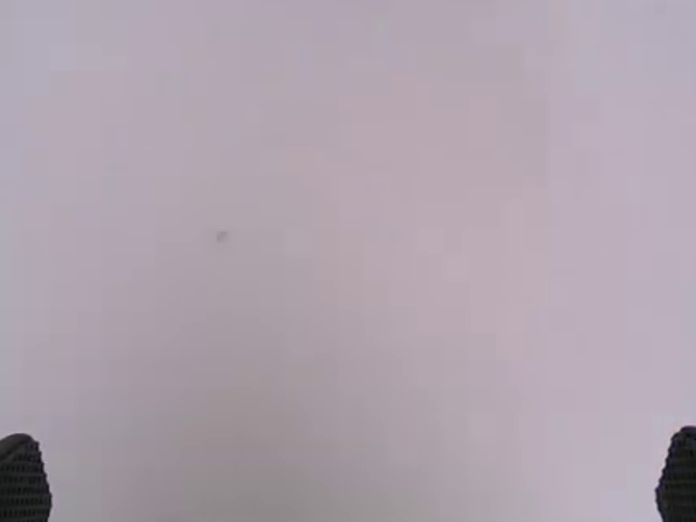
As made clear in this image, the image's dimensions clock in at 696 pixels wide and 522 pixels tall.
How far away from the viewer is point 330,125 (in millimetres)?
278

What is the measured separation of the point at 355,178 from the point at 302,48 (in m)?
0.073

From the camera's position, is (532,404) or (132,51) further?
(132,51)

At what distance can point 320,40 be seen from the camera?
29.4cm

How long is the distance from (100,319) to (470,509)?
0.156 m

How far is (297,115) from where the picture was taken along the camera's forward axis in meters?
0.281

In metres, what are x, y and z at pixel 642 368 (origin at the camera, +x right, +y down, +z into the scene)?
(0.107, 0.039, 0.232)

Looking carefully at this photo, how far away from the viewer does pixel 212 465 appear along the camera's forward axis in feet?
0.761

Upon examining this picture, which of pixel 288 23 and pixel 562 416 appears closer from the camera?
pixel 562 416

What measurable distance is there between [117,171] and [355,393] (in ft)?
0.463

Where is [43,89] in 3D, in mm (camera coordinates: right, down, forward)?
(-143, -81, 297)

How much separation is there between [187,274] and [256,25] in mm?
127

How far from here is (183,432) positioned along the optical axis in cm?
23.7

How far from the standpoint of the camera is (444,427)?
0.756 feet

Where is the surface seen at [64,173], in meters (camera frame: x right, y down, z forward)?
(-0.124, -0.039, 0.279)

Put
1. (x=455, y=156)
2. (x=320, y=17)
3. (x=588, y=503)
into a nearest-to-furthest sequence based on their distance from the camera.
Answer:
(x=588, y=503)
(x=455, y=156)
(x=320, y=17)

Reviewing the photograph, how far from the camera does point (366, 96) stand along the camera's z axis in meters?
0.282

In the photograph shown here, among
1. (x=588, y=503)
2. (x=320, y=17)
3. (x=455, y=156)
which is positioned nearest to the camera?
(x=588, y=503)

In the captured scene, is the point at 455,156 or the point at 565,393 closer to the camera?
the point at 565,393

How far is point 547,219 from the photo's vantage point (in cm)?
25.4

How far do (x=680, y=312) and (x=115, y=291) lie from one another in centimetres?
21.8

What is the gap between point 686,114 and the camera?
266 mm

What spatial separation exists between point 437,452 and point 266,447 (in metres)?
0.061
